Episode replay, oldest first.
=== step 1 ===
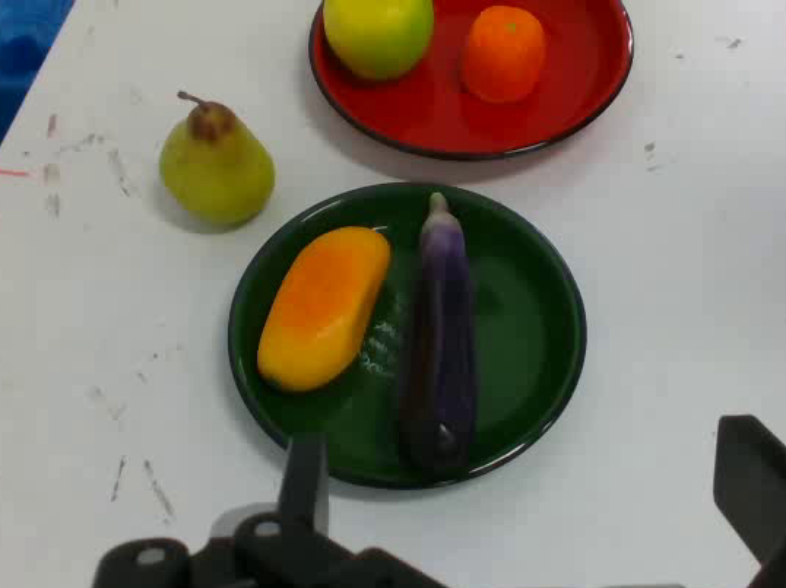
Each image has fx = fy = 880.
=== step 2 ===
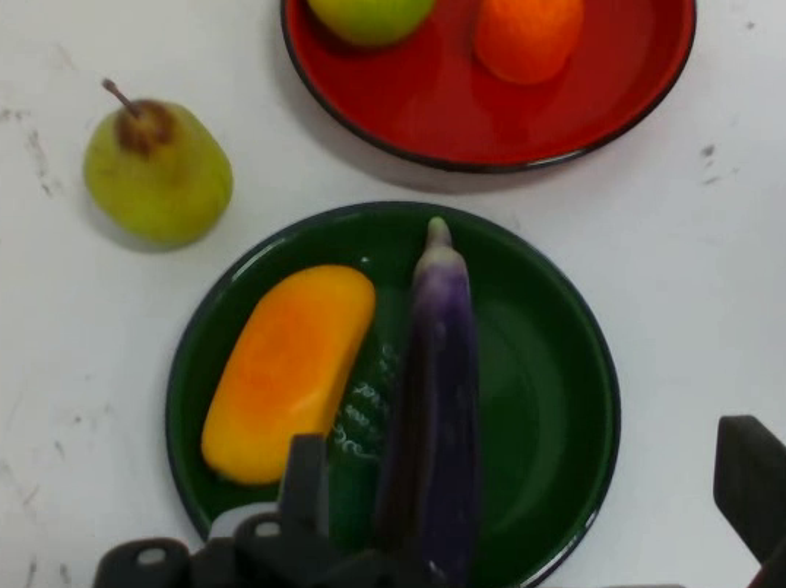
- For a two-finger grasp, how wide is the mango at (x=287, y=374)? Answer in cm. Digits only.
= 5.7
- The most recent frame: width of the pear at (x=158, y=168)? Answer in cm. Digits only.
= 7.7
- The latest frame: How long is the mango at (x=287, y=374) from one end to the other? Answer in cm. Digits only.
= 11.8
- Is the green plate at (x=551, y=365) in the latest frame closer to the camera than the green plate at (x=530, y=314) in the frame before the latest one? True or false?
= true
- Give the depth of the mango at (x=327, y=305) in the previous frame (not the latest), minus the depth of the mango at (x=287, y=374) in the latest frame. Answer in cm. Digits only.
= 11.6
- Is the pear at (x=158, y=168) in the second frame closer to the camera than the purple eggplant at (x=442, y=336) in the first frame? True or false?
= true
